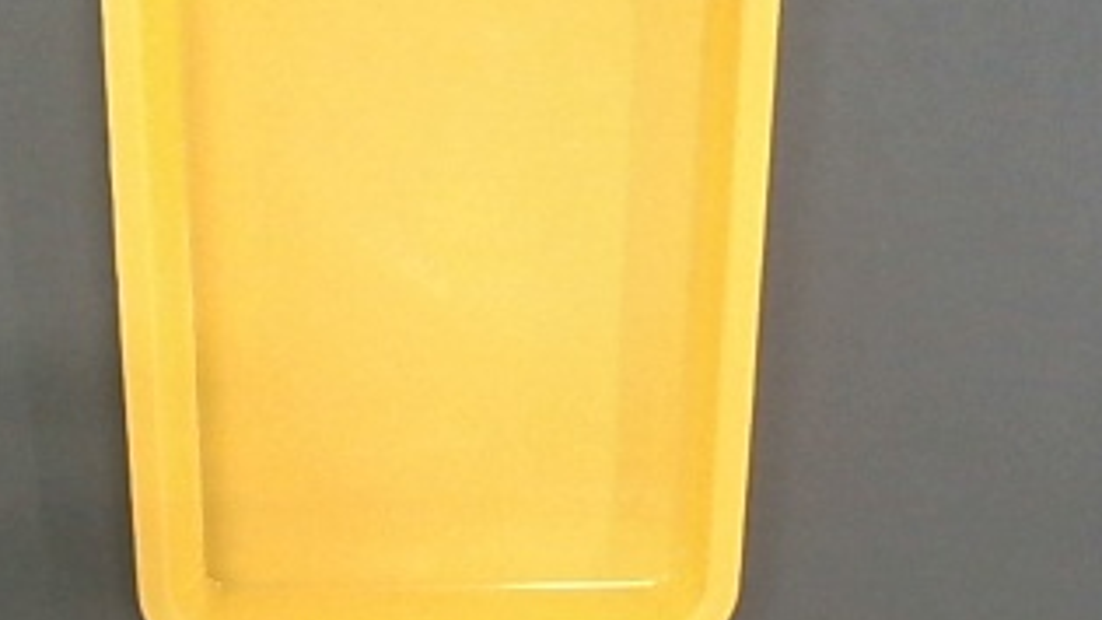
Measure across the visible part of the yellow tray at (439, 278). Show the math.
True size ≈ 26.6 cm
Edges: (117, 276), (760, 276)
Size in the image = 760 − 117 = 643 px
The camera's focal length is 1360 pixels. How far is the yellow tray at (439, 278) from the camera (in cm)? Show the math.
Depth = focal length × true size ÷ size in the image = 1360 × 26.6 ÷ 643 = 56.3 cm
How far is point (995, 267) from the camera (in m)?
0.601
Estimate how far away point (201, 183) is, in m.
0.571
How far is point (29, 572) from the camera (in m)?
0.618
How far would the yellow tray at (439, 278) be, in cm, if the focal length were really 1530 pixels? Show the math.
Depth = focal length × true size ÷ size in the image = 1530 × 26.6 ÷ 643 = 63.3 cm
